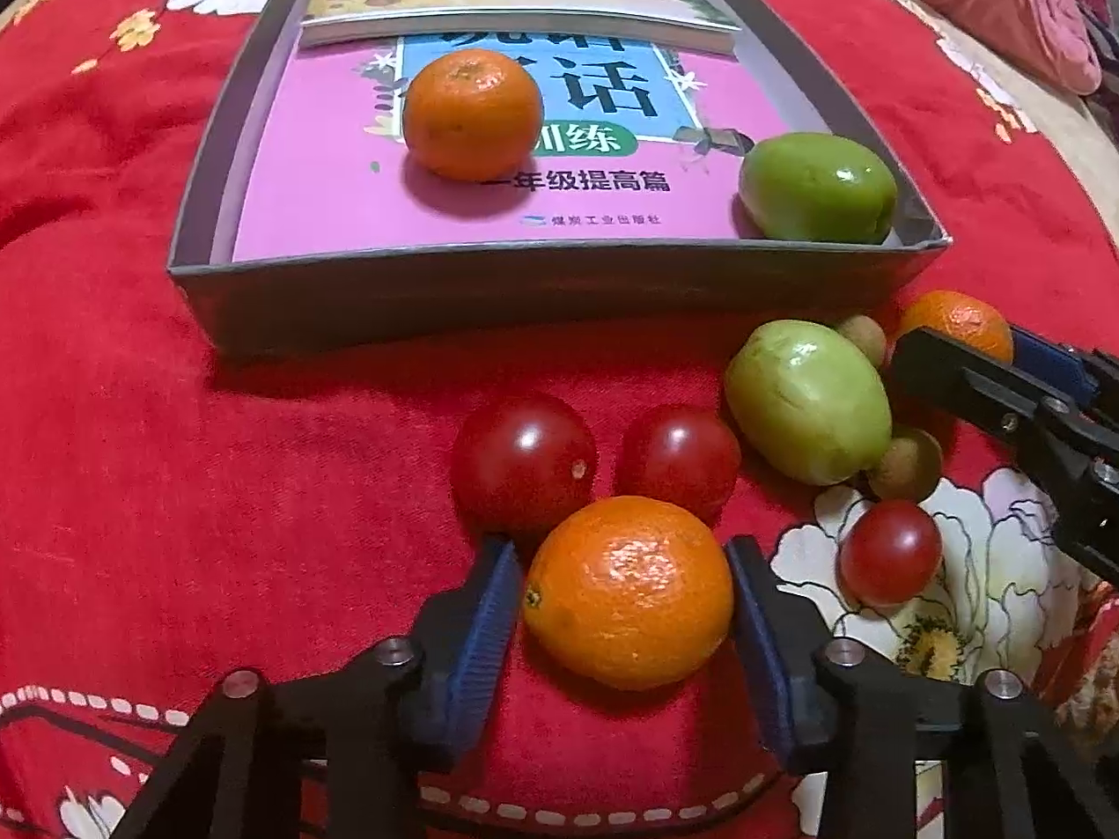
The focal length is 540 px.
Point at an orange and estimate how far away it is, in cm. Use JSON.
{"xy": [629, 597], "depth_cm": 9.6}
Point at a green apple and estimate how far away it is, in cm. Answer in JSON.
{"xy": [806, 184], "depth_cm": 14.2}
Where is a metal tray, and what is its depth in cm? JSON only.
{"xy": [395, 290], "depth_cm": 10.8}
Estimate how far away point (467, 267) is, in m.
0.107
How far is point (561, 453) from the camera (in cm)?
11.2
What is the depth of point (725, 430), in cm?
13.1
